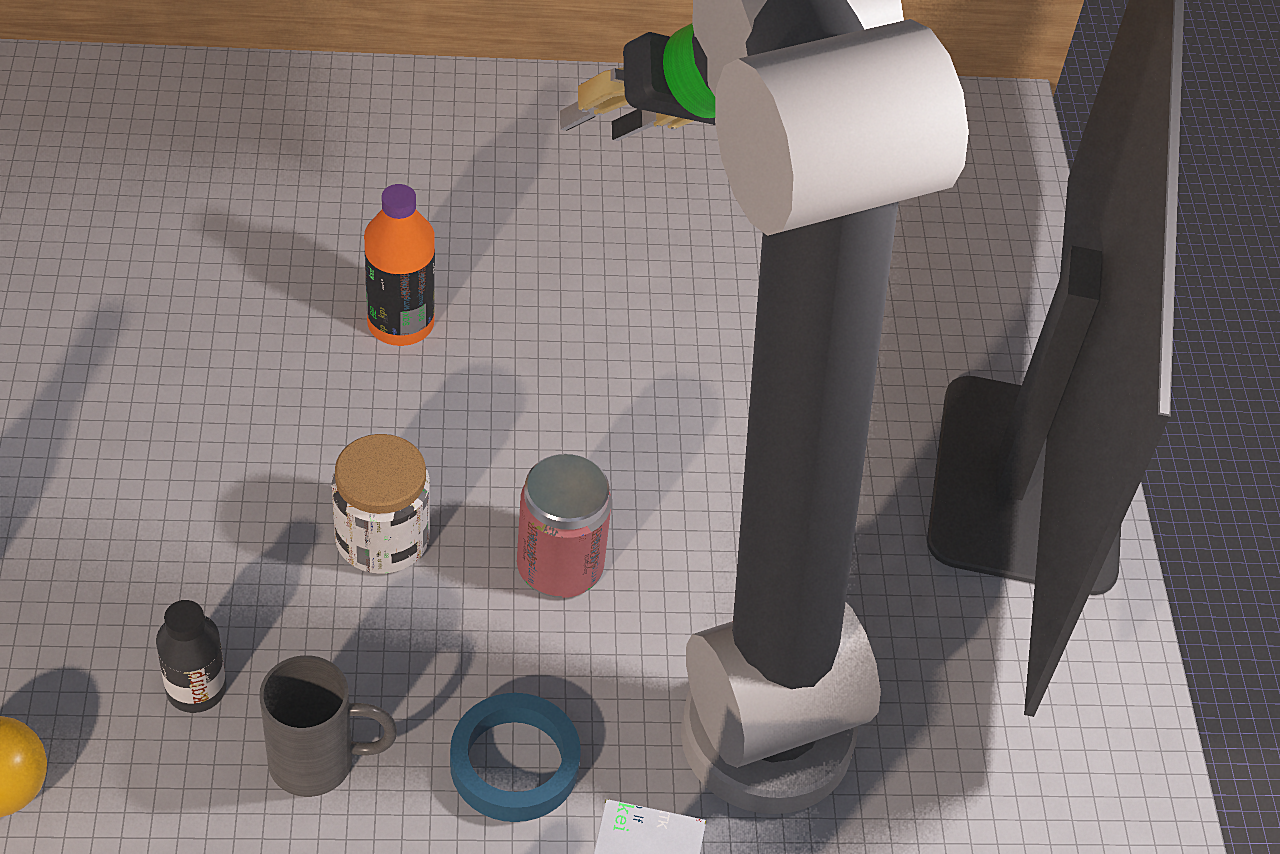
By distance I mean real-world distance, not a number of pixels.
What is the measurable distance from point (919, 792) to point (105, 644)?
2.220 ft

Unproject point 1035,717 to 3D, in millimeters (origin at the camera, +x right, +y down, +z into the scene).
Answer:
(331, 243, 1716)

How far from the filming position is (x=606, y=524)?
1.70m

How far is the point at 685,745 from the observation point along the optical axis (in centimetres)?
165.5

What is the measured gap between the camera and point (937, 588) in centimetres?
178.9

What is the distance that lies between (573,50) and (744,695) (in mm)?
874

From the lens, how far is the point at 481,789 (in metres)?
1.61

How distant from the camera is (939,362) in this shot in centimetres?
195.2

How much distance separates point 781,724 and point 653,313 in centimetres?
53.4

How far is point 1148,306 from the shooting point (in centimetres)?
141.8

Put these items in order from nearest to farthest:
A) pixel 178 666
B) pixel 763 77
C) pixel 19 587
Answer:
pixel 763 77, pixel 178 666, pixel 19 587

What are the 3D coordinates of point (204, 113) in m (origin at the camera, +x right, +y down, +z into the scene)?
(-0.441, -0.318, 2.080)

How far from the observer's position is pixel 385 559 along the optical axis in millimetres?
1730

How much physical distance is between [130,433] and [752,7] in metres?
0.73

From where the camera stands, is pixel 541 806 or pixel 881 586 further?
pixel 881 586

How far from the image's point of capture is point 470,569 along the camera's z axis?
1.76 metres

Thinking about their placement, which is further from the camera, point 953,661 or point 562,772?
point 953,661
